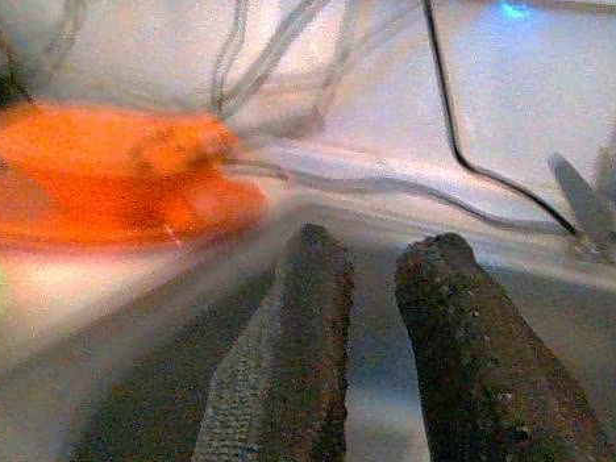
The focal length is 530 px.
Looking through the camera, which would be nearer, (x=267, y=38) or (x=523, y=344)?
(x=523, y=344)

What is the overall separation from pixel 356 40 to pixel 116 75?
0.294m

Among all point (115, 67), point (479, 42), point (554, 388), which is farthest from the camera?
point (115, 67)

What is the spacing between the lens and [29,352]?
251 millimetres

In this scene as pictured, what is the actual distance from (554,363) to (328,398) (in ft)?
0.099

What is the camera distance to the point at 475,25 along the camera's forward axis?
0.444 meters

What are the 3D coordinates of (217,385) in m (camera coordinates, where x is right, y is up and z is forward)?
(-0.011, -0.019, 0.067)

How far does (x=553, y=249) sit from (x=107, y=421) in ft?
1.172

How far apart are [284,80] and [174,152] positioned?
0.656 ft

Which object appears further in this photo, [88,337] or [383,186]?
[383,186]

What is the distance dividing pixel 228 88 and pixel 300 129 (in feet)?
0.291

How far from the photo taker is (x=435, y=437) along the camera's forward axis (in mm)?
70

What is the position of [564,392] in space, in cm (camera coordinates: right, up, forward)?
(3.1, -2.0, 6.2)

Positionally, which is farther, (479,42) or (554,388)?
(479,42)

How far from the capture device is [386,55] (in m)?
0.476

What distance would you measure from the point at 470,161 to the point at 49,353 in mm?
375

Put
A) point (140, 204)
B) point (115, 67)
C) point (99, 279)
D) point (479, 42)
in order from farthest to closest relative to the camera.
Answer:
point (115, 67) → point (479, 42) → point (140, 204) → point (99, 279)

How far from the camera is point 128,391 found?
0.807 feet

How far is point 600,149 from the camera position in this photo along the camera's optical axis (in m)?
0.432

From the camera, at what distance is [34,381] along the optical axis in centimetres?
23.2

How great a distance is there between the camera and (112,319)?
0.285 meters

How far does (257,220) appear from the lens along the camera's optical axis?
0.421m

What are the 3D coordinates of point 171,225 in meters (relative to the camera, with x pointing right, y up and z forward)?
(-0.099, 0.005, 0.393)
